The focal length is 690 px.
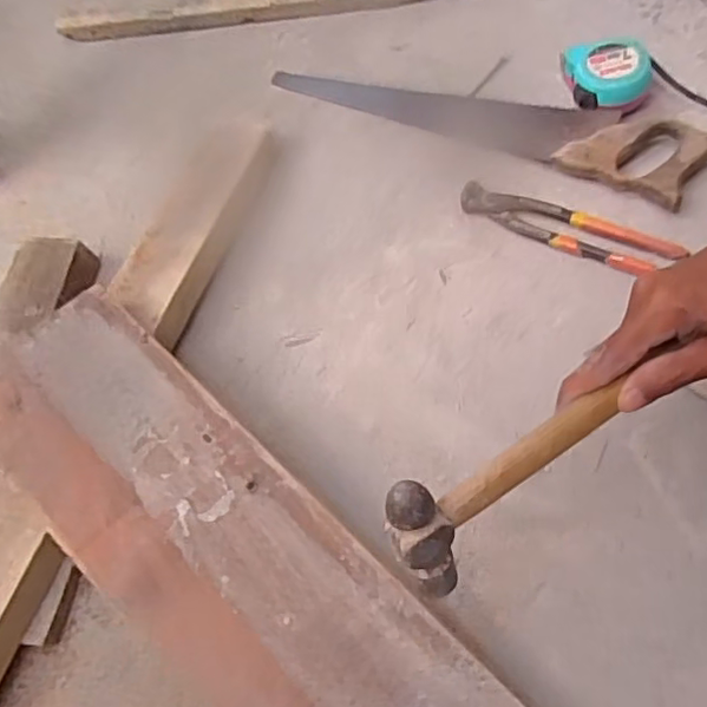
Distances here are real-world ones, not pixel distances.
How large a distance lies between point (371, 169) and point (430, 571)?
1.514ft

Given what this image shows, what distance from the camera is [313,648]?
462 mm

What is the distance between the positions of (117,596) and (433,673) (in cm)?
22.3

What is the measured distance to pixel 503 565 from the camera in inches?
20.41

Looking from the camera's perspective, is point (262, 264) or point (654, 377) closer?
point (654, 377)

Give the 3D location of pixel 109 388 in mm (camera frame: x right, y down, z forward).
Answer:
(-177, 31, 575)

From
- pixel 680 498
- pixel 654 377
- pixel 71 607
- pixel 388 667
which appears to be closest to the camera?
pixel 654 377

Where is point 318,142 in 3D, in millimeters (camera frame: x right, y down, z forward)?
(-26, -206, 734)

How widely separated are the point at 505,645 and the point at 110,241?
0.53 meters

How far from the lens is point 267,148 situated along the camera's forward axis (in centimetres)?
73.1

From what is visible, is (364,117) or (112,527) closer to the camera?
(112,527)

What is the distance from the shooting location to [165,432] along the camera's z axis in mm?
549

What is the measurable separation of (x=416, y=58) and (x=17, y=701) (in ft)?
2.28

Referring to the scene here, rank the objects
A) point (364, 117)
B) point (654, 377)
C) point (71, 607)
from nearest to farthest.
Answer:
point (654, 377), point (71, 607), point (364, 117)

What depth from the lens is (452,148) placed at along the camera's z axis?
2.323ft

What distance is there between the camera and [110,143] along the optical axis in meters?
0.79

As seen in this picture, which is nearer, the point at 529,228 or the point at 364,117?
the point at 529,228

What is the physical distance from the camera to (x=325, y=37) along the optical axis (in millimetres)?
816

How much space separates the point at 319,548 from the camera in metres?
0.49

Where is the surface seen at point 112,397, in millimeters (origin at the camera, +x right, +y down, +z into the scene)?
(-174, 37, 572)

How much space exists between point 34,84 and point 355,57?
0.34 metres

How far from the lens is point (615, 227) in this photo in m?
0.61

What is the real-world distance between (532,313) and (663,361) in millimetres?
260
